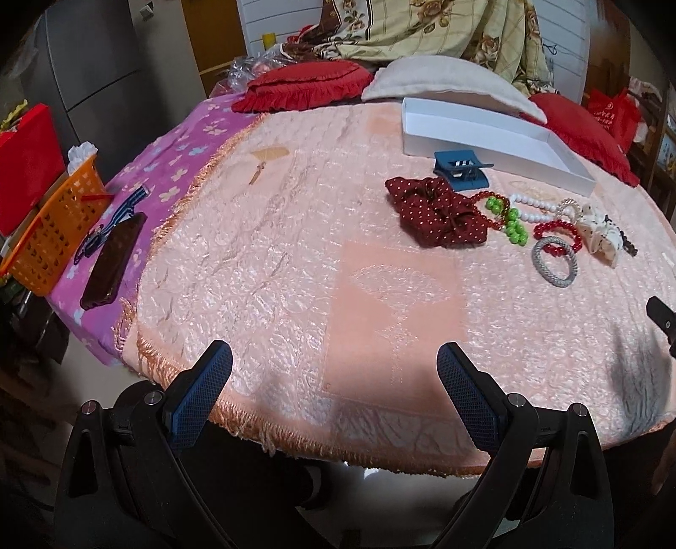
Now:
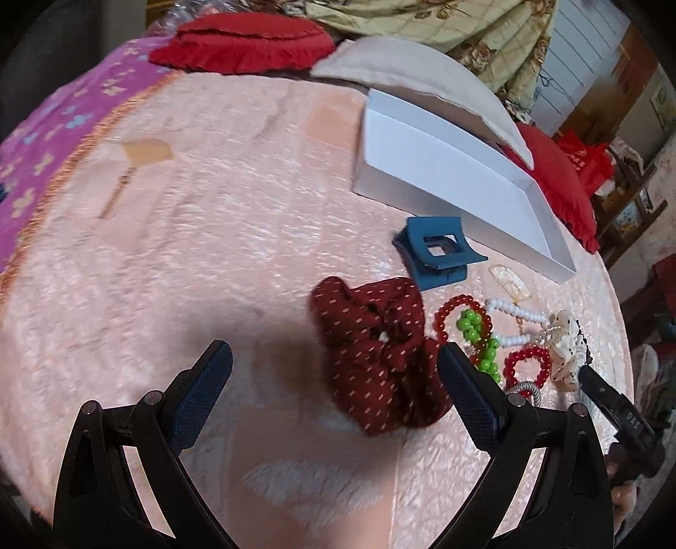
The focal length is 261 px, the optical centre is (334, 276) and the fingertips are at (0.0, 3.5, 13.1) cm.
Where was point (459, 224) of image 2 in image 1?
[473, 153]
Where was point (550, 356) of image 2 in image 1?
[579, 231]
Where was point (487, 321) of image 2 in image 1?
[506, 201]
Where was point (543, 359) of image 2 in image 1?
[573, 234]
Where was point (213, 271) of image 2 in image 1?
[331, 188]
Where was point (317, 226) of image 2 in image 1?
[385, 169]
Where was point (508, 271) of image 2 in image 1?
[528, 184]
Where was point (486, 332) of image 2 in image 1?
[506, 205]
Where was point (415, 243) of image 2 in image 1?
[443, 164]
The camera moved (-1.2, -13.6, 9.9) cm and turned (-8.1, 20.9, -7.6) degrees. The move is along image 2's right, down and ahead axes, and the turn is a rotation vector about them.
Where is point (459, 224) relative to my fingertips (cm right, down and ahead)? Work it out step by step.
Same point in image 1: (473, 153)
Lens distortion: too large to triangulate
Depth ~ 19.9 cm
Right of the camera ~ 10.5 cm
Down from the camera ~ -4.4 cm
From the fingertips = (right, down, depth) - fingertips = (10.5, -4.4, 19.9) - (0.0, 3.5, 13.1) = (10.5, -7.9, 6.8) cm
Would closing now pinch that exact spot? no
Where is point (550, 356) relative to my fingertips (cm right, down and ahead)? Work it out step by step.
Same point in image 1: (579, 231)
Lens distortion: too large to triangulate
Depth ~ 18.6 cm
Right of the camera ~ 21.7 cm
Down from the camera ~ 8.1 cm
From the fingertips = (right, down, depth) - fingertips = (21.7, 8.1, 18.6) - (0.0, 3.5, 13.1) = (21.7, 4.6, 5.5) cm
Would closing now pinch that exact spot? no
